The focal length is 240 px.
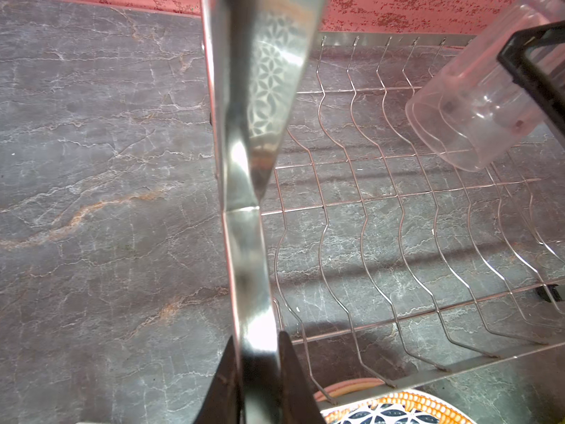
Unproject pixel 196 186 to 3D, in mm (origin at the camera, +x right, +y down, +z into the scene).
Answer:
(-86, -24, 230)

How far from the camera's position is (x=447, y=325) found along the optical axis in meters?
0.239

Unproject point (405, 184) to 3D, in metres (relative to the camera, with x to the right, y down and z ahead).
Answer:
(0.137, -0.029, 0.288)

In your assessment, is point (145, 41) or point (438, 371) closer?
point (438, 371)

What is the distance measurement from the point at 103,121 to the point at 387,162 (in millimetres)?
317

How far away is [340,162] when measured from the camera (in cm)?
27.9

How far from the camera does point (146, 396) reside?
0.166 m

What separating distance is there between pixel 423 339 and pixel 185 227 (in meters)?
0.236

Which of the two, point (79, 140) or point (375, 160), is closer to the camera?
point (79, 140)

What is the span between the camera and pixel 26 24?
25.2cm

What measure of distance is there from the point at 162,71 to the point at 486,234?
40.9 centimetres

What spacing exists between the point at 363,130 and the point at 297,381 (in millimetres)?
291

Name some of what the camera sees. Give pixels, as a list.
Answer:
- glass (472, 106)

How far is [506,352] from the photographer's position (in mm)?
242

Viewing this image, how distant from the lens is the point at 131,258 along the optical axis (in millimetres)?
194

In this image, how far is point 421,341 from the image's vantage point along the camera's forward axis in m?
0.228

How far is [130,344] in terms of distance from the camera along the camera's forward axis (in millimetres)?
173

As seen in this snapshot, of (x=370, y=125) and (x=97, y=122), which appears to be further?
(x=370, y=125)
